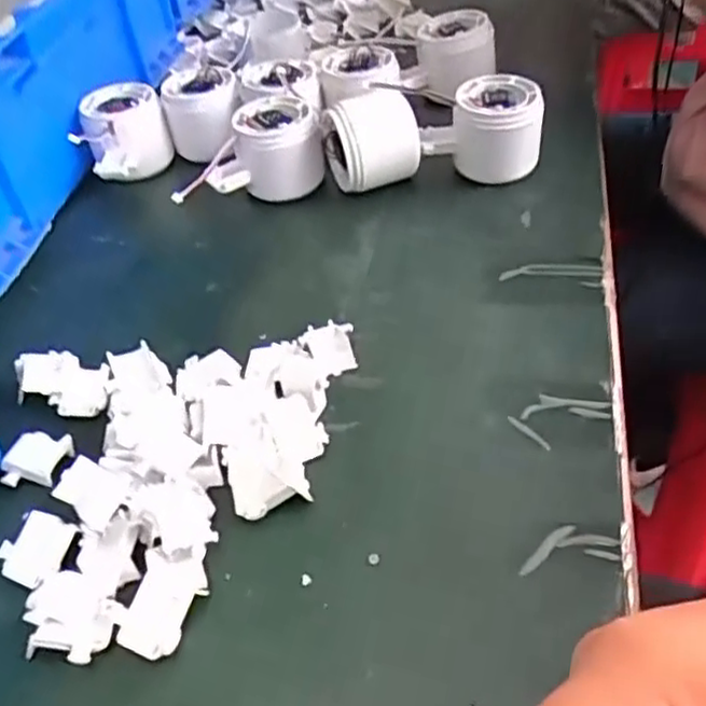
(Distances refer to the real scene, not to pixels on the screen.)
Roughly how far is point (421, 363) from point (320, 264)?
0.11m

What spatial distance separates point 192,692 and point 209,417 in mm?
123

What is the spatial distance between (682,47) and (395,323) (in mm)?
1460

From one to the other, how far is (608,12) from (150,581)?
1434mm

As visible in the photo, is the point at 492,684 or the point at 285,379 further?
the point at 285,379

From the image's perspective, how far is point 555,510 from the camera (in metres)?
0.32

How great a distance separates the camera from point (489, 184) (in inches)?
20.16

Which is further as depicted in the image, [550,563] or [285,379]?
[285,379]

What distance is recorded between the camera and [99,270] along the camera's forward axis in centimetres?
48.6

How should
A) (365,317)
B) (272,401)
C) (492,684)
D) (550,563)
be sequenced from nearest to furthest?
(492,684)
(550,563)
(272,401)
(365,317)

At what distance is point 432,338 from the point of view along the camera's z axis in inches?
15.99

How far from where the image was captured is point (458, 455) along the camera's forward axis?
0.35m

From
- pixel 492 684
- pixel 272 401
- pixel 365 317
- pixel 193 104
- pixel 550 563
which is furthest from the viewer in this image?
pixel 193 104

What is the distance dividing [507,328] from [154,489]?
202mm

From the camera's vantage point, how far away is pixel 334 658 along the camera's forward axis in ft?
0.92

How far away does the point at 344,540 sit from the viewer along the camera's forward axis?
0.32m

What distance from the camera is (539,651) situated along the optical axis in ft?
0.89

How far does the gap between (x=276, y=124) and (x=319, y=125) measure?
36 mm

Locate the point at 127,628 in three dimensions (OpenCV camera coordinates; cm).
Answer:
(-8.9, 10.9, 29.4)

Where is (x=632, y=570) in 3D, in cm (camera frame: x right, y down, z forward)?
(11.1, 8.7, 29.2)

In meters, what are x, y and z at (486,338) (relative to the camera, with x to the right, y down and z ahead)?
(0.073, -0.007, 0.404)

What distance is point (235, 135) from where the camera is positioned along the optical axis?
50.0cm

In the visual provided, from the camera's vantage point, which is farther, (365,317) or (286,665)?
(365,317)
